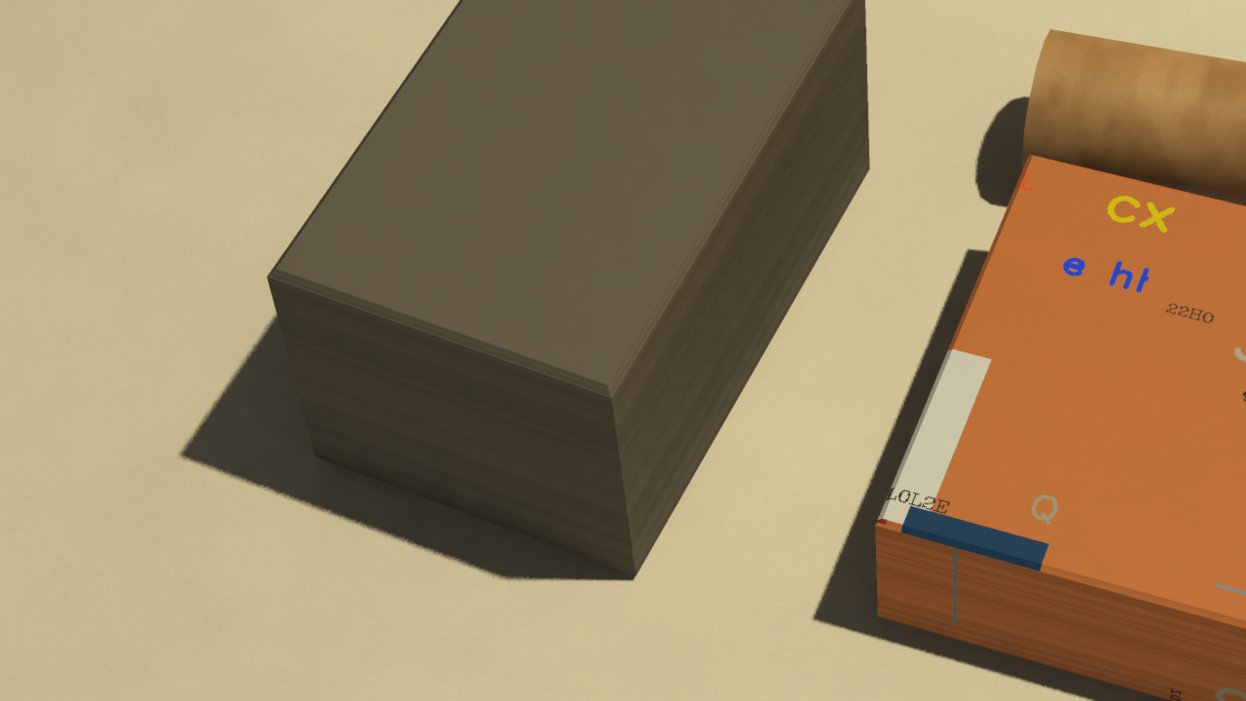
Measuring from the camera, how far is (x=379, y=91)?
0.56 metres

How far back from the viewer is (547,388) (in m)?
0.46

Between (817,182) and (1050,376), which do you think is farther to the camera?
(817,182)

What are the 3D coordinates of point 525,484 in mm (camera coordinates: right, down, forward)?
(-15, 21, 488)

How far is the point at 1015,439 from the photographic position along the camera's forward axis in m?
0.47

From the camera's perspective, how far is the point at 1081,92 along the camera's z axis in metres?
0.52

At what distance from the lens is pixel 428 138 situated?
0.49m

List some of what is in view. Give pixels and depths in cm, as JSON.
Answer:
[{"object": "block", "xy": [572, 253], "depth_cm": 47.2}]

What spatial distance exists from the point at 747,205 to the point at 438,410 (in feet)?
0.19

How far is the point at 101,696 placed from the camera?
1.606ft

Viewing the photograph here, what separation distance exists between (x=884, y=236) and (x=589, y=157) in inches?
2.78

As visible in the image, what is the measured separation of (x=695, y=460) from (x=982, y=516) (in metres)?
0.06

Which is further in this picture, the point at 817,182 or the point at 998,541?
the point at 817,182

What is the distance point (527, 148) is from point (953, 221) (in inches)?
3.38

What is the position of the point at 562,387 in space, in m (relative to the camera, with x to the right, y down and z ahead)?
(-0.009, 0.005, 0.461)

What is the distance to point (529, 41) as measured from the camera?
500mm

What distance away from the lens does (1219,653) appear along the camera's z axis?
0.46m

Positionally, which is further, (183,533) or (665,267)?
(183,533)
